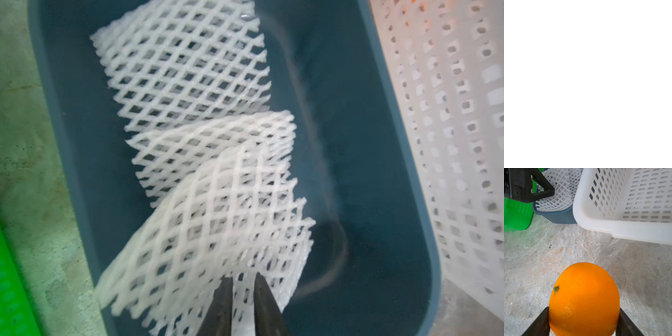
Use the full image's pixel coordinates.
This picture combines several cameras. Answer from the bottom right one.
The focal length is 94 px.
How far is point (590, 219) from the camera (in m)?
0.114
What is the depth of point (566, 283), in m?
0.079
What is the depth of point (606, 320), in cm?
7.1
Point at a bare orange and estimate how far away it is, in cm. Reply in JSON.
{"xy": [584, 291], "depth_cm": 7.3}
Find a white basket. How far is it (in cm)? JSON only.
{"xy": [640, 231], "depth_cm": 8.8}
